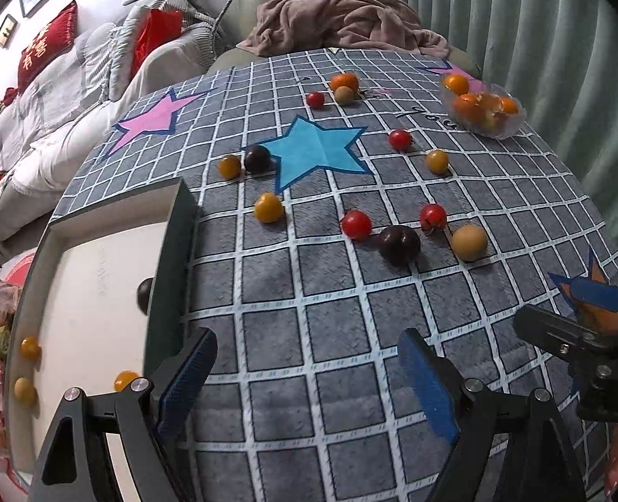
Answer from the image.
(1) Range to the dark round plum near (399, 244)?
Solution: 15.7 cm or so.
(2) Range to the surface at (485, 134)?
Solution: Looks like 24.7 cm.
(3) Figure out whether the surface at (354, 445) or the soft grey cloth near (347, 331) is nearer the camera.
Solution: Closer: the surface at (354, 445)
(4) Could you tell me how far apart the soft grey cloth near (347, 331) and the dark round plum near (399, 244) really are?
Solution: Approximately 6.2 cm.
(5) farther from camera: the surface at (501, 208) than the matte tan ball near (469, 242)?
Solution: yes
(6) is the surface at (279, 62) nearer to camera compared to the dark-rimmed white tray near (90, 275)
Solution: no
